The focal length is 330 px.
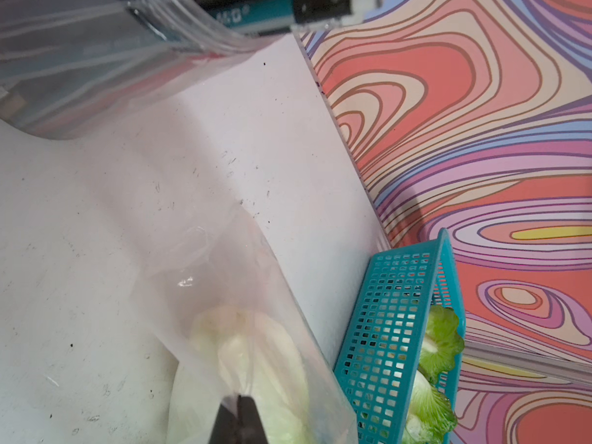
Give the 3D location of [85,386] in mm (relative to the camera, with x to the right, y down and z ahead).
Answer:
(-132, 97, 182)

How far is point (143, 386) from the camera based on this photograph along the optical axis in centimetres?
21.7

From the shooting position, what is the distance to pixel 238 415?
3.18 inches

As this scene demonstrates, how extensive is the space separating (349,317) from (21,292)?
1.406 feet

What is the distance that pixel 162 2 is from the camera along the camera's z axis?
0.249ft

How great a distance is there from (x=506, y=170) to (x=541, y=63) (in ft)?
0.478

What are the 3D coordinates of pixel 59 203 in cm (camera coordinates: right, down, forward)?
(-13.9, -1.1, 17.1)

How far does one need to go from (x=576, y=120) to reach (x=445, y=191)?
0.167m

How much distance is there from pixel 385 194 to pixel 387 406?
0.328m

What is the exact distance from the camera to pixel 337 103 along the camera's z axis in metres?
0.489

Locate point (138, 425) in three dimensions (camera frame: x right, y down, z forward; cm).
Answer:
(-11.2, 13.6, 21.3)

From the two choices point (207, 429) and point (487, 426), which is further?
point (487, 426)

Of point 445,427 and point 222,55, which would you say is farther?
point 445,427

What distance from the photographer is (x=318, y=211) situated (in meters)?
0.429

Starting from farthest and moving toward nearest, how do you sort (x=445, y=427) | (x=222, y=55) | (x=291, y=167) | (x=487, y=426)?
(x=487, y=426), (x=445, y=427), (x=291, y=167), (x=222, y=55)

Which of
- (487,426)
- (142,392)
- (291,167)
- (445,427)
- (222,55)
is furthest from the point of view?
(487,426)

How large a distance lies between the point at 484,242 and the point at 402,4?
1.363 feet

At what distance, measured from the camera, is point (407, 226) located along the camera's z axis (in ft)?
2.167

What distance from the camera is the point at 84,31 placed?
0.094m

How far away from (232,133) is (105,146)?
0.407 ft

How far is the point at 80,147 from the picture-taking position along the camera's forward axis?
182 millimetres

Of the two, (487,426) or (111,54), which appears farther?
(487,426)

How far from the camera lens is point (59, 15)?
0.092 meters
